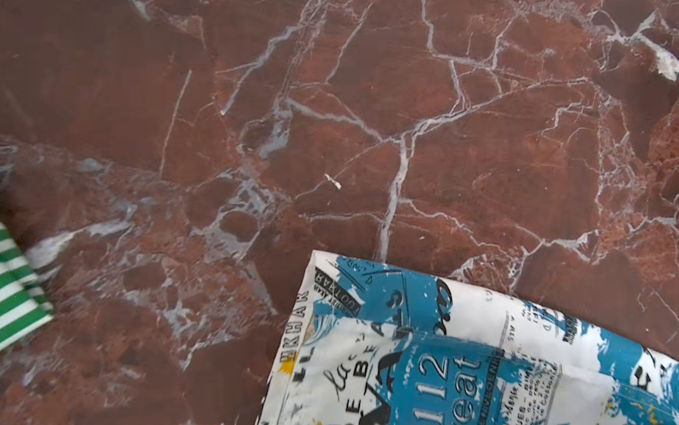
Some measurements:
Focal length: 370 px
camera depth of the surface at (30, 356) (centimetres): 20.5
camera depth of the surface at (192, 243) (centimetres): 22.1
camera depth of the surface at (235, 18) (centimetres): 24.7
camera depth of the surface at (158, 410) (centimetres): 20.3
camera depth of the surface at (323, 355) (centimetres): 18.8
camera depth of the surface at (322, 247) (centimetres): 22.6
